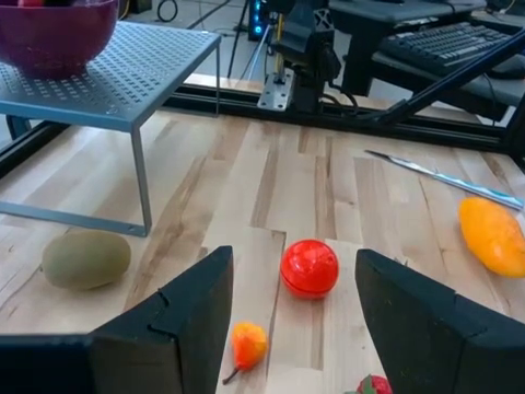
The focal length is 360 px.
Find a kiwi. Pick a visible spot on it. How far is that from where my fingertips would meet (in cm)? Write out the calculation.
Where the fingertips would meet: at (296, 262), depth: about 11.0 cm
Kiwi: at (86, 256), depth: about 29.7 cm
Forward = object depth - fingertip depth = 29.7 - 11.0 = 18.7 cm
Right of the fingertips: about -15.9 cm
Down from the fingertips: about 2.8 cm
Total distance = sqrt(forward^2 + right^2 + down^2) = sqrt(18.7^2 + (-15.9)^2 + 2.8^2) = 24.7 cm
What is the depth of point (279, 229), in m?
0.408
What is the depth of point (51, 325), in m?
0.290
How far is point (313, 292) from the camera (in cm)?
31.6
